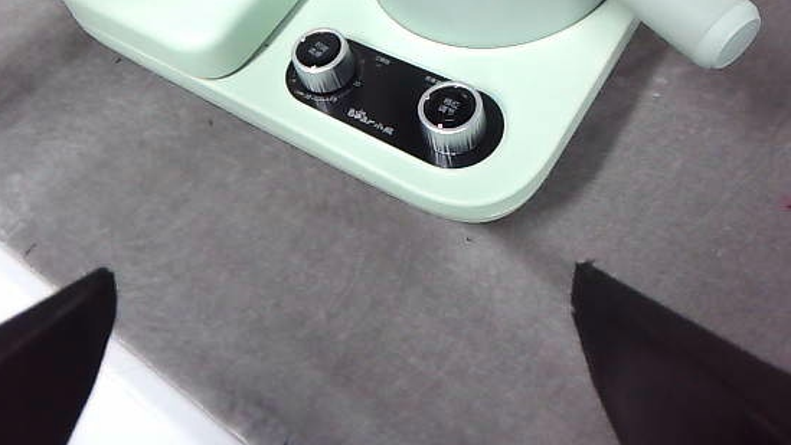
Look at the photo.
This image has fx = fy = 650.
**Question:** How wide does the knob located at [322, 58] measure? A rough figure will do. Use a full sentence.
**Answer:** The span of the knob located at [322, 58] from edge to edge is 3 cm.

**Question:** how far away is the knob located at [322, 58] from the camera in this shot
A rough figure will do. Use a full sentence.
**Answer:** The knob located at [322, 58] has a depth from the camera of 36 cm.

